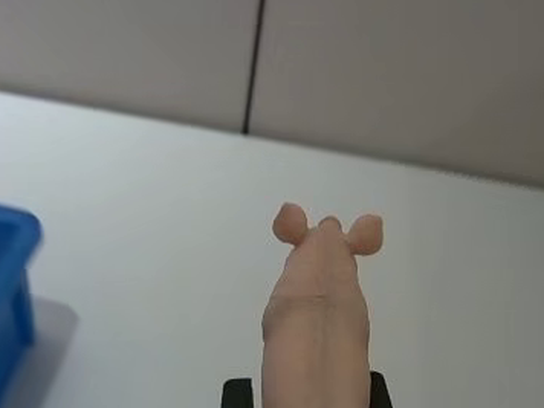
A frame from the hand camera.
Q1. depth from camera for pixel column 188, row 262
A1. 38.2 centimetres.

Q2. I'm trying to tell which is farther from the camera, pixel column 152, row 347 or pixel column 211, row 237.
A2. Pixel column 211, row 237.

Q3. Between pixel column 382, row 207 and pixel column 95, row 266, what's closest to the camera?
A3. Pixel column 95, row 266.

